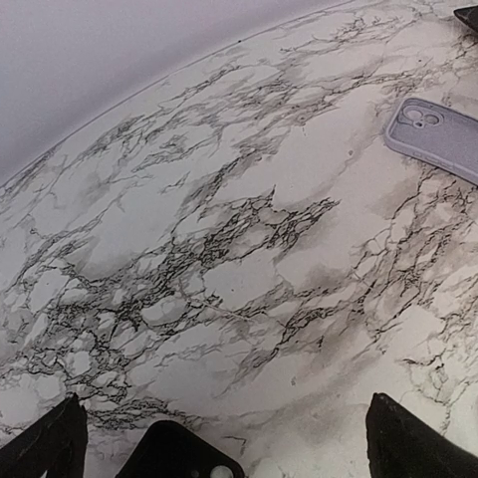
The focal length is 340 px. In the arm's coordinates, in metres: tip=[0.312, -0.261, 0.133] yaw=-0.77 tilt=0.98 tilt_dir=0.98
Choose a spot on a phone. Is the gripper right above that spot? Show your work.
Phone: at (429, 131)
Going straight down, the gripper lands at: (279, 419)
Error right in the picture ≈ 0.170 m
Error up in the picture ≈ 0.221 m
Picture right, in the arm's axes = (cos(yaw), sin(yaw)) = (cos(-0.77), sin(-0.77)) = (0.718, -0.696)
Picture up, in the arm's axes = (-sin(yaw), cos(yaw)) = (0.696, 0.718)
Move = error right × picture right + error up × picture up = 0.170 × (0.718, -0.696) + 0.221 × (0.696, 0.718) = (0.276, 0.040) m
Goal = tip + move = (0.312, -0.261) + (0.276, 0.040) = (0.588, -0.221) m
Length of the move = √(0.276² + 0.040²) = 0.279 m
Lined up (within 0.02 m)? 0.279 ≥ 0.02, so no
